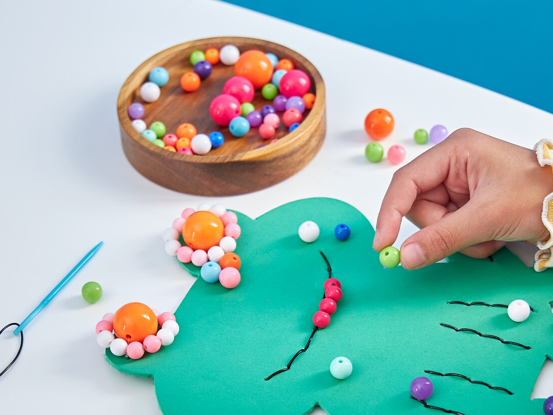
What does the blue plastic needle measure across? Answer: 0.3 cm
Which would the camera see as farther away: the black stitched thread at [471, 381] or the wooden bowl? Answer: The wooden bowl
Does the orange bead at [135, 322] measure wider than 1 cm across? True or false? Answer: True
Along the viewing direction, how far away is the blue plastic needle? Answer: 65.6 cm
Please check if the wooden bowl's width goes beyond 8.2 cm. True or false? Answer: True
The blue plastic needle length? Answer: 7.1 cm
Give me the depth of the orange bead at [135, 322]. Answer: 61.5 cm
